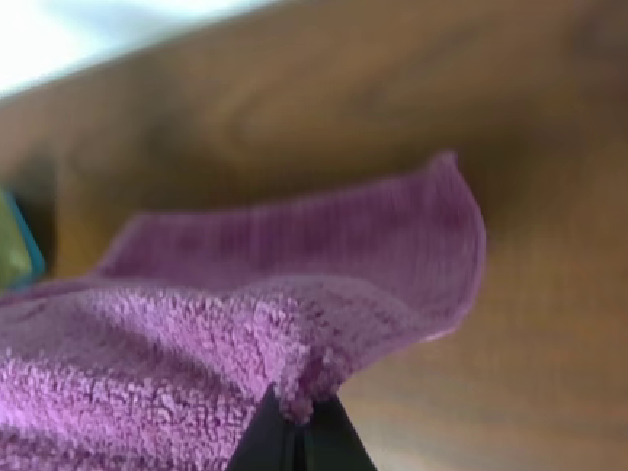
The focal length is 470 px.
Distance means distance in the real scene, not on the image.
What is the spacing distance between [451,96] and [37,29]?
41.3 centimetres

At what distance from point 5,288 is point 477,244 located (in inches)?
16.35

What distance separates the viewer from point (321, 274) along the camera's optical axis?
31.3 cm

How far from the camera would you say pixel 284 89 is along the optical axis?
0.359 metres

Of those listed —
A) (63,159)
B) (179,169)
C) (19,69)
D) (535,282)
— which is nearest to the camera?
(535,282)

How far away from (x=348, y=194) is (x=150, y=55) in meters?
0.257

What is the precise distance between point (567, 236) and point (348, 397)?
6.16 inches

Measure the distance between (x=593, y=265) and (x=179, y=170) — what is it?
304 mm

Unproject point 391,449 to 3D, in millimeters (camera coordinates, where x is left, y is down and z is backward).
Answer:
(-45, 126, -277)

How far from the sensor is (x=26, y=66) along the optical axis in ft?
1.678

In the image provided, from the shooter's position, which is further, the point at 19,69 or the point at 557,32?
the point at 19,69

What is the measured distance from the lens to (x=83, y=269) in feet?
1.409

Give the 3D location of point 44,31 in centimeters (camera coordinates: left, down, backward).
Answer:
(26.9, -20.4, -45.7)

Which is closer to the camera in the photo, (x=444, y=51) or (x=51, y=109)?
(x=444, y=51)

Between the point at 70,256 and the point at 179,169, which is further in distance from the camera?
the point at 70,256

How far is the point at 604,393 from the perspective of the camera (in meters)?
0.236

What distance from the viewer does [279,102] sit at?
35.9 centimetres

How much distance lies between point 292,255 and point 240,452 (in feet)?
0.857

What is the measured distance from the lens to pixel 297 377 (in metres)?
0.081

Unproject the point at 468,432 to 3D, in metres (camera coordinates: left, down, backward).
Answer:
(-0.084, 0.108, -0.260)

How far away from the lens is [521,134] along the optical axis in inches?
10.89

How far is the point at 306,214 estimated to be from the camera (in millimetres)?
330

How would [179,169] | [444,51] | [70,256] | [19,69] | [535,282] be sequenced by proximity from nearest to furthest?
[535,282] < [444,51] < [179,169] < [70,256] < [19,69]
